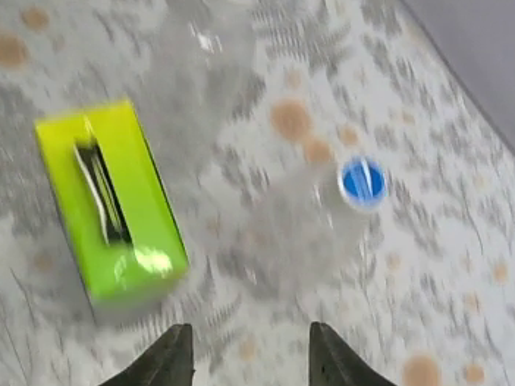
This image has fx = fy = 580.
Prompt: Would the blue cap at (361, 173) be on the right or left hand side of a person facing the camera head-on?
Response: left

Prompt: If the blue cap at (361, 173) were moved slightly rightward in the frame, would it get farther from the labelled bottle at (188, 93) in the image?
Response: yes

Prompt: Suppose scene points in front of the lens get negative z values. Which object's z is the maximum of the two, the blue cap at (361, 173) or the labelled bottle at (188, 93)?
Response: the blue cap

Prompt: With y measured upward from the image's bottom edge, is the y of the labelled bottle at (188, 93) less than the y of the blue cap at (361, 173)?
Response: no

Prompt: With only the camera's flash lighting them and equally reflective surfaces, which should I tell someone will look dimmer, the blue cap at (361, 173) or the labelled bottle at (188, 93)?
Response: the labelled bottle

